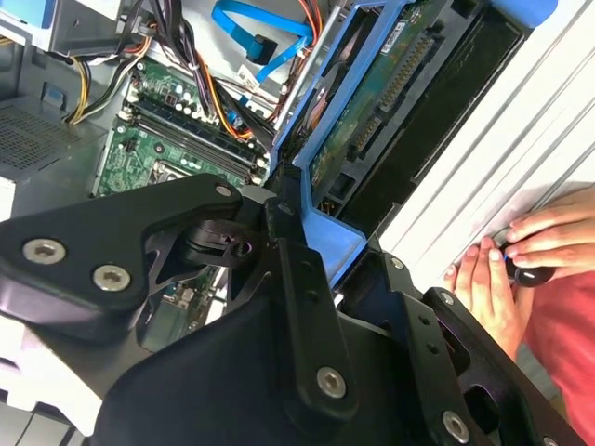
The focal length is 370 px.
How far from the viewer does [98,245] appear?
0.239ft

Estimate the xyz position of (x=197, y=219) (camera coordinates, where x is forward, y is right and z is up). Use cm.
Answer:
(10.1, -2.7, 0.0)

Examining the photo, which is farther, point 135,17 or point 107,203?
point 135,17

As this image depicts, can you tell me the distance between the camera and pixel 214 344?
0.07 m

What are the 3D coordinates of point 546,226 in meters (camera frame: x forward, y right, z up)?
(0.411, 0.282, -0.007)

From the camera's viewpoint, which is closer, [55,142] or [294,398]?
[294,398]

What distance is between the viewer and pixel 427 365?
0.08 metres

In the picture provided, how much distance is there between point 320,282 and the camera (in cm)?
8.9

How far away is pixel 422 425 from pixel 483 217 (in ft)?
1.48

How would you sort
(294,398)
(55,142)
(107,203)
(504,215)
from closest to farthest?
1. (294,398)
2. (107,203)
3. (55,142)
4. (504,215)

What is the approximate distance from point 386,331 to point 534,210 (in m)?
0.45

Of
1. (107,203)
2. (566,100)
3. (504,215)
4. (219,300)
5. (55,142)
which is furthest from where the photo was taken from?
(219,300)

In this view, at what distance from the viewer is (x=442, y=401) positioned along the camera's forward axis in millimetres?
72

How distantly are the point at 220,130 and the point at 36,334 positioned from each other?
13.72 inches

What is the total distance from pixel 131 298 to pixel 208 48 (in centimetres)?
33.1

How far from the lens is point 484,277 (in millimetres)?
459

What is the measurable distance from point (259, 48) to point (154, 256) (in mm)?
147

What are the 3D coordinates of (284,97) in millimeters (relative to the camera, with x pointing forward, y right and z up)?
(319, -11, 107)

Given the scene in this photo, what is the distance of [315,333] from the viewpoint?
0.239ft

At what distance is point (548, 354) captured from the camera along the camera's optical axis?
0.59 metres

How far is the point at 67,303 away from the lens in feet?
0.20

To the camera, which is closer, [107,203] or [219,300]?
[107,203]

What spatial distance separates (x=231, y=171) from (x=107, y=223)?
0.34 m
